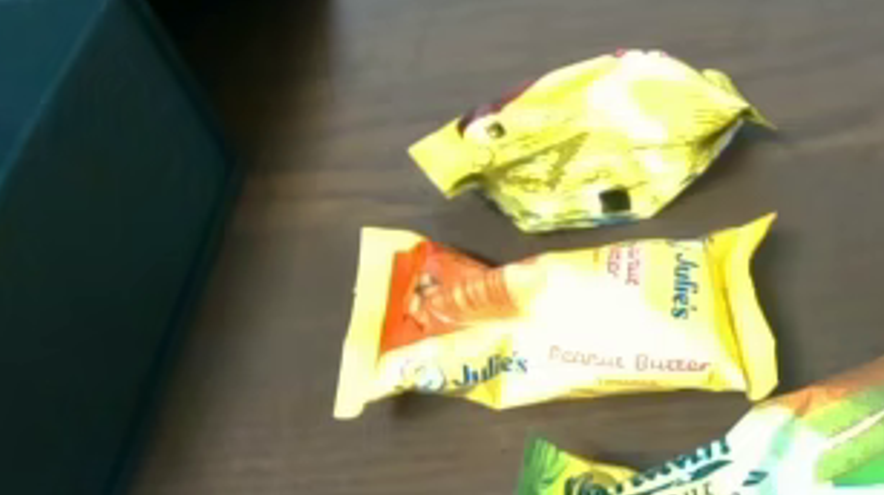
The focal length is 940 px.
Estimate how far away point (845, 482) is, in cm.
20.8
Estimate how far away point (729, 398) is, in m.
0.250
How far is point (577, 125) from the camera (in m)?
0.292
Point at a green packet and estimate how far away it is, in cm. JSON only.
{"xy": [865, 456], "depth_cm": 20.9}
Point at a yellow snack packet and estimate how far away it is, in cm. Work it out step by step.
Location: (614, 318)
Edges: (352, 322), (758, 310)
Size in the image = √((758 − 352)² + (322 − 310)²) = 406 px
Real size ≈ 11.3 cm
Distance from the camera = focal length × real size ÷ size in the image = 940 × 11.3 ÷ 406 = 26.2 cm
